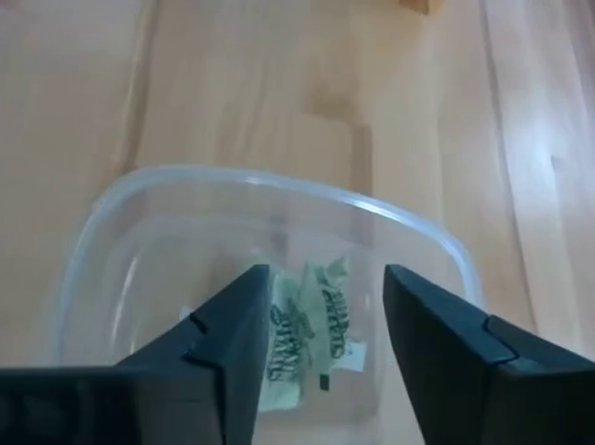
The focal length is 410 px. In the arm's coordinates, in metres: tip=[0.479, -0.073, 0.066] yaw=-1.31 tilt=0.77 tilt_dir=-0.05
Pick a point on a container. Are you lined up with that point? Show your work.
Container: pixel (99, 245)
Where the gripper would land if it went straight down: (283, 315)
Gap right in the image ~ -0.072 m
Gap up in the image ~ 0.025 m
Image right, in the arm's axes = (cos(yaw), sin(yaw)) = (cos(-1.31), sin(-1.31)) = (0.258, -0.966)
Image up, in the arm's axes = (-sin(yaw), cos(yaw)) = (0.966, 0.258)
Move = gap right * image right + gap up * image up = -0.072 * (0.258, -0.966) + 0.025 * (0.966, 0.258) = (0.006, 0.076) m
Target = tip + move = (0.479, -0.073) + (0.006, 0.076) = (0.485, 0.003) m
Distance to move = sqrt(0.006**2 + 0.076**2) = 0.076 m
Lined up (within 0.02 m)? 0.076 >= 0.02, so no
